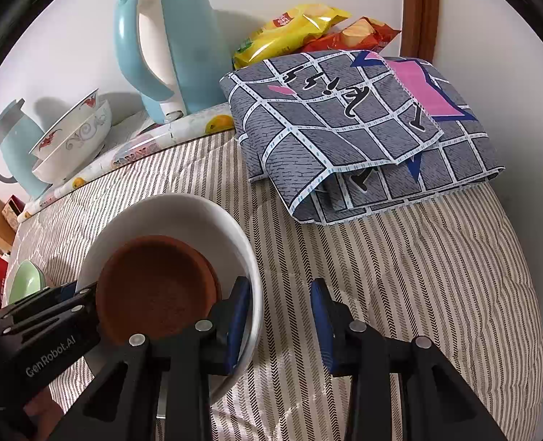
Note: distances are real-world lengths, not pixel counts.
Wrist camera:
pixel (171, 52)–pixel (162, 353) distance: 11.1 in
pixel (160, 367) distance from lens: 2.4 in
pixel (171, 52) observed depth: 7.3 in
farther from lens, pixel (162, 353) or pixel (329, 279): Pixel (329, 279)
